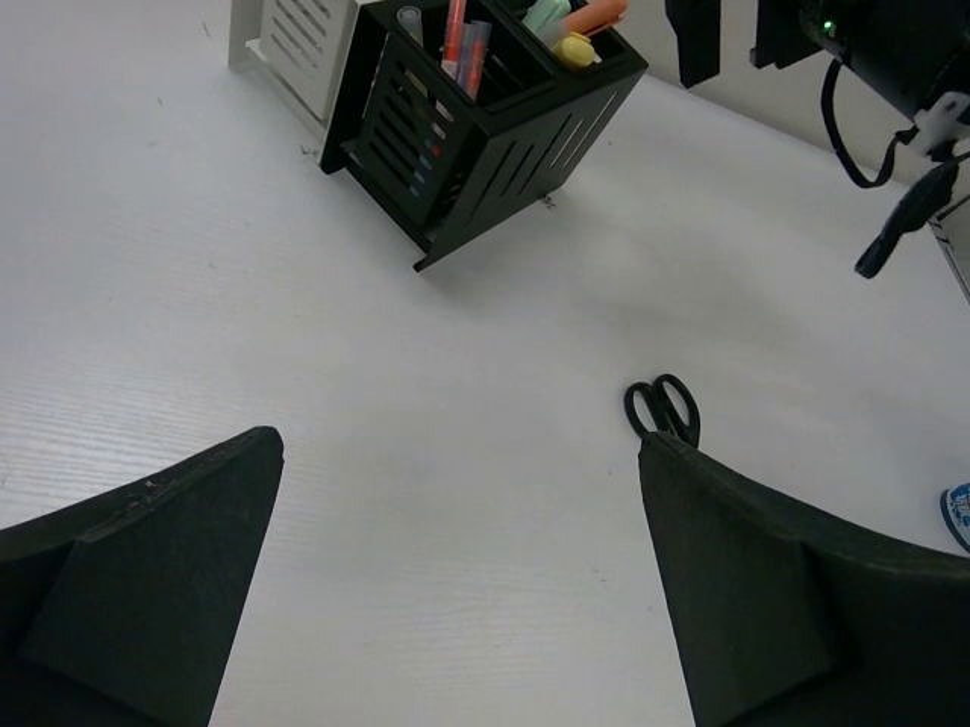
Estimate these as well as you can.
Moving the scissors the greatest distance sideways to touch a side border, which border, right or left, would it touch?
Left
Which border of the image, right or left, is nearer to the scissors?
Right
